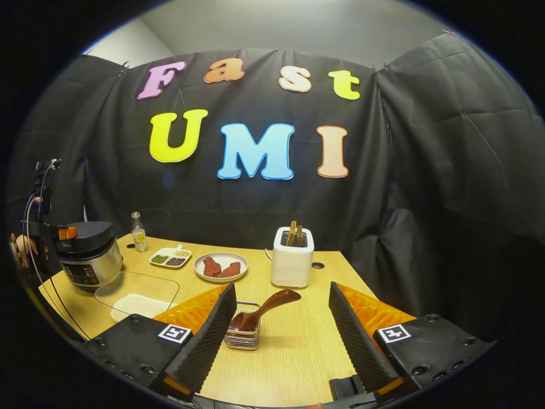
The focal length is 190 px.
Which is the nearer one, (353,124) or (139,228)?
(139,228)

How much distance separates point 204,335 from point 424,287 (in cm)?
86.5

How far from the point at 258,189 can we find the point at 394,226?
690 millimetres

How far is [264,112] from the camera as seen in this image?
0.84m

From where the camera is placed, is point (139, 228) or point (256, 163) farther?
point (256, 163)

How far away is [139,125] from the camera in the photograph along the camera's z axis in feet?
2.46

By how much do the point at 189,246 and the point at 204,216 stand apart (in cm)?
18.6

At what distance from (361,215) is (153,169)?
1.10 meters

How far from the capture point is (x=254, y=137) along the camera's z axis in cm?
85.5

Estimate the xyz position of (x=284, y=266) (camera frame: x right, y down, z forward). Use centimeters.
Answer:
(3.4, 20.7, 52.4)

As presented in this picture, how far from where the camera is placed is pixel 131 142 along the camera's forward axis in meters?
0.76

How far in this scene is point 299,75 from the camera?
825 mm

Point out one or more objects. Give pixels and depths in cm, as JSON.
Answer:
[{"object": "pale wooden table", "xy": [294, 350], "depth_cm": 26.9}, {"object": "metal chopstick holder", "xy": [242, 339], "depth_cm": 26.2}]

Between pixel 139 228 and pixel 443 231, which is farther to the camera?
pixel 139 228

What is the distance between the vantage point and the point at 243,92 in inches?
32.23

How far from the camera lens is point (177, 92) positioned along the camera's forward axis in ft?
2.47

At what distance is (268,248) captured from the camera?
35.91 inches

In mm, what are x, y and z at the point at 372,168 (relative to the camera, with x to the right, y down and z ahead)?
(508, -213, 851)
